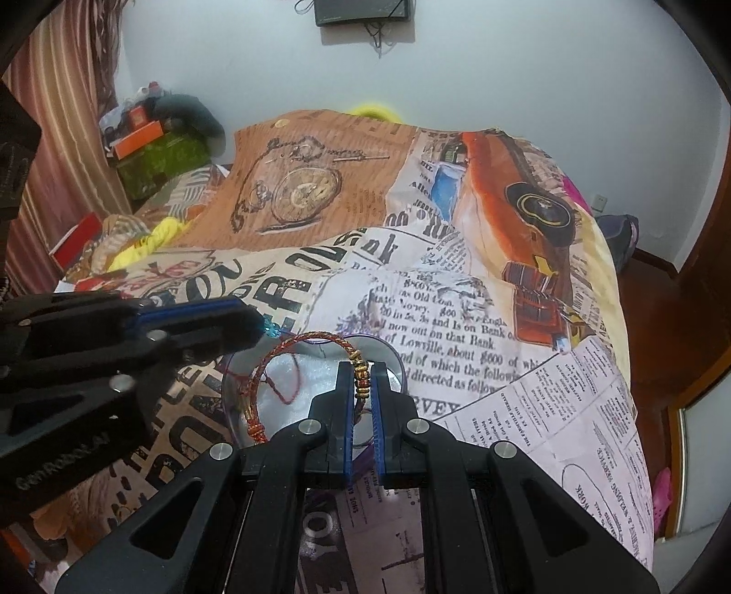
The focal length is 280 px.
1. Work out how far the point at <262, 103> is from the camera's viewpoint. [centimetres] Tell me briefly.
Roughly 114.4cm.
2. Estimate the real-world distance between the point at <473, 393> and the point at <404, 254>. [centimetres] Tell me briefly.
About 18.1cm.
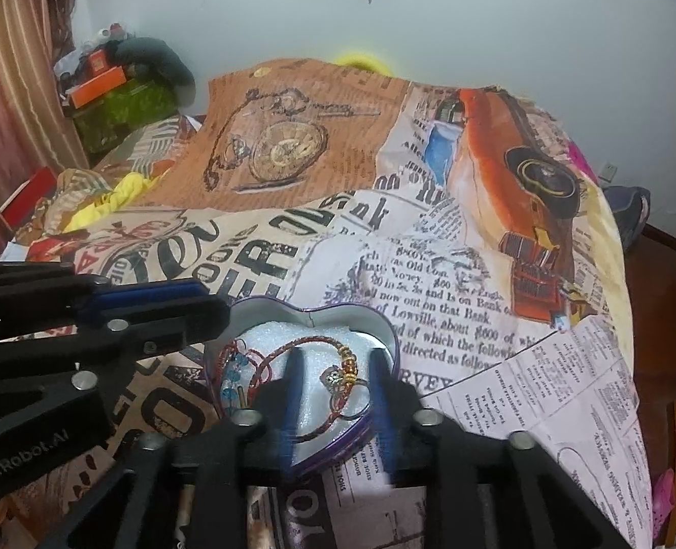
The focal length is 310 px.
3. Work out how far the point at <551, 175> is from the camera's viewpoint. [centimetres] Tell me briefly.
Roughly 41.3cm.
4. Estimate the real-world distance between the point at <175, 59> and the point at <435, 35>. [centimetres] Tell me briefly.
About 119.6cm.
